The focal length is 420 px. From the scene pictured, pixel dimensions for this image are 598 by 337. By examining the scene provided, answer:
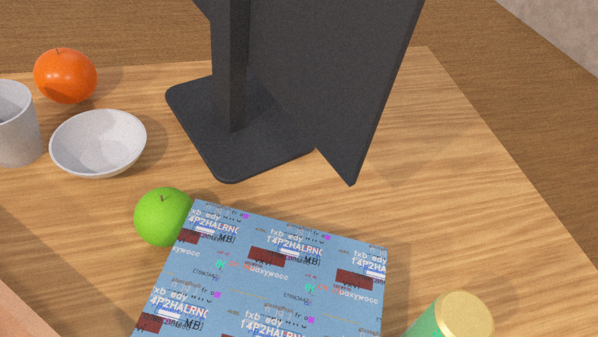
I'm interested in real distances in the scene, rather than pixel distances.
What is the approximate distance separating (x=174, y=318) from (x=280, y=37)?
304 millimetres

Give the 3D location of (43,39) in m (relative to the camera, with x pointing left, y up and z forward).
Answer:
(1.239, 0.622, 2.016)

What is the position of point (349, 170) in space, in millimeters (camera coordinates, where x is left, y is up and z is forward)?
(-52, -2, 432)

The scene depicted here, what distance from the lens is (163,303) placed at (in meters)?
0.39

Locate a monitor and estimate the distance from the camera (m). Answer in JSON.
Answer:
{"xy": [304, 71], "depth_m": 0.437}

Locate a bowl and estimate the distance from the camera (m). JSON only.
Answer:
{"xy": [98, 143], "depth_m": 0.590}

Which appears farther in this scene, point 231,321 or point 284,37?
point 284,37

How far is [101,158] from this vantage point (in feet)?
1.88

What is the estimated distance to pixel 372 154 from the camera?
2.132 feet

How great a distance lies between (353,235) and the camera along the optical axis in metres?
0.55

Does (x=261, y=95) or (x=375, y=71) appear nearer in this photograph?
(x=375, y=71)

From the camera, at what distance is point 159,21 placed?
223.1cm

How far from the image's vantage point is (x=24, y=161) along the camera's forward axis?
1.801 ft

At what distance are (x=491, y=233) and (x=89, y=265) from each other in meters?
0.52

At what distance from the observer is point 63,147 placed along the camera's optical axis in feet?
1.82

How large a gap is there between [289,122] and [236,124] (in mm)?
87

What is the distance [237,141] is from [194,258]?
0.23 meters

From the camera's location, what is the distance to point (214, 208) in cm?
46.5
